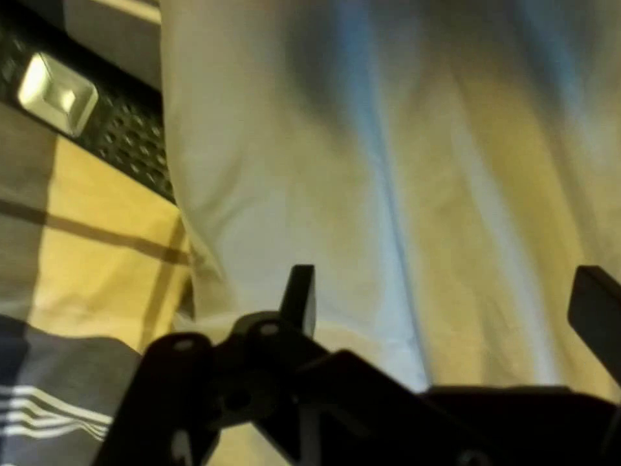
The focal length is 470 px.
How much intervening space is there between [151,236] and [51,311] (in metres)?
0.091

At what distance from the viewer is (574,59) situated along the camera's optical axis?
0.244 metres

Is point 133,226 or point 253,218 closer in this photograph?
point 253,218

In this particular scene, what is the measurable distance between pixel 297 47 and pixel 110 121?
108 millimetres

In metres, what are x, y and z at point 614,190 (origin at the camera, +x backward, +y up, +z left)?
(-0.259, 0.024, -0.174)

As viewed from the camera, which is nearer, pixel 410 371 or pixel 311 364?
pixel 311 364

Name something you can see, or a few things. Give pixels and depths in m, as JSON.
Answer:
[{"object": "cloth", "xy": [450, 194], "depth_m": 0.270}, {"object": "black remote", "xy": [121, 136], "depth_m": 0.270}]

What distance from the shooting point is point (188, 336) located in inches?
4.42

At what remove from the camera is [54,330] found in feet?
1.110

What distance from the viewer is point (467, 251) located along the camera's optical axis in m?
0.278

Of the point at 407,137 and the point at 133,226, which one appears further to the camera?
the point at 133,226

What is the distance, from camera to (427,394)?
0.093 m

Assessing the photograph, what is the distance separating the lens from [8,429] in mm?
362

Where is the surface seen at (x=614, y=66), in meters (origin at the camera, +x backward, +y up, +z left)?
(-0.242, 0.089, -0.162)

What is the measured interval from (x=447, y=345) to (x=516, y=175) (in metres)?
0.112

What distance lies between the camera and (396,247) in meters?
0.282

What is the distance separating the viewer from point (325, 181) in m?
0.270

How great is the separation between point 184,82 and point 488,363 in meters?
0.242
